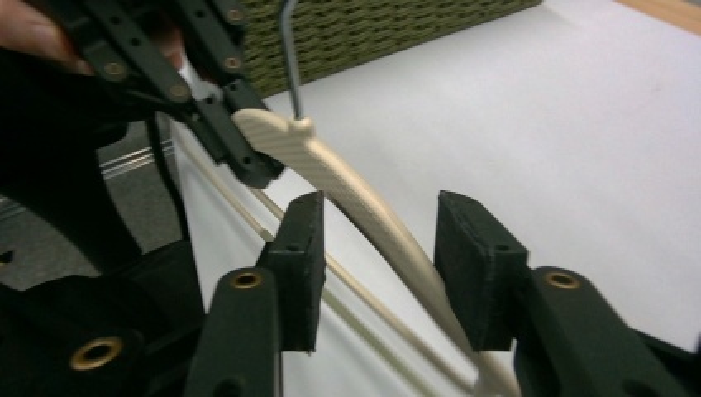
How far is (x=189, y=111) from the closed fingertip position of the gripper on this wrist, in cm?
8.7

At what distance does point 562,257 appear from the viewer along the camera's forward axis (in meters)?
0.223

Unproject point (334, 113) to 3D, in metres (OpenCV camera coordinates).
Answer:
(-0.014, -0.078, 0.332)

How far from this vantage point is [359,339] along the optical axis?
8.09 inches

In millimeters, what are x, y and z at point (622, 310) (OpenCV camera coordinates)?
(153, 63, 200)

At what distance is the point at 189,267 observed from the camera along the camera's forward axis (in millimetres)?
363

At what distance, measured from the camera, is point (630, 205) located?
0.240 metres

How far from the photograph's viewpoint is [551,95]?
1.037ft

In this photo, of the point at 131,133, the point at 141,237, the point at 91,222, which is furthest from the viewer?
the point at 131,133

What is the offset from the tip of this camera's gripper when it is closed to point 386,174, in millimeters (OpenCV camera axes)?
(19, -25, 168)

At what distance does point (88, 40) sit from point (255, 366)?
139 millimetres

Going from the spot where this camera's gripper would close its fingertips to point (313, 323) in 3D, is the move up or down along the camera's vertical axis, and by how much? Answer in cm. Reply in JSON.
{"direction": "down", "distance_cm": 2.0}

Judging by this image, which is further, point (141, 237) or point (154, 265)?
point (141, 237)

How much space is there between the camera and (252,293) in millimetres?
65

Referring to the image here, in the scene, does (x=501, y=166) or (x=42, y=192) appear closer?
(x=501, y=166)

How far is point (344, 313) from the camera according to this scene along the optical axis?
0.216m

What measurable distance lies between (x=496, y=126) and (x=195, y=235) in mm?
254

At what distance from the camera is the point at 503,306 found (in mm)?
75

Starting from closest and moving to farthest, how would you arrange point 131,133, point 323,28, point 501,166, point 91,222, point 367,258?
point 367,258 < point 501,166 < point 323,28 < point 91,222 < point 131,133

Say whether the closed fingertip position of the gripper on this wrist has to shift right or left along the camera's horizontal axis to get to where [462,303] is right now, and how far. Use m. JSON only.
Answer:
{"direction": "right", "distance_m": 0.017}

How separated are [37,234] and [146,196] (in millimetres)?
428

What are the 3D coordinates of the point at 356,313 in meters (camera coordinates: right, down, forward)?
(0.004, 0.069, 0.215)

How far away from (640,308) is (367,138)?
0.214 metres

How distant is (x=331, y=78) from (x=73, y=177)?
0.301m

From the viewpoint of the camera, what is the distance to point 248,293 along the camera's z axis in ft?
0.215

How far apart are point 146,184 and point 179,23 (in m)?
1.141

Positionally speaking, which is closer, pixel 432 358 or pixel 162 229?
pixel 432 358
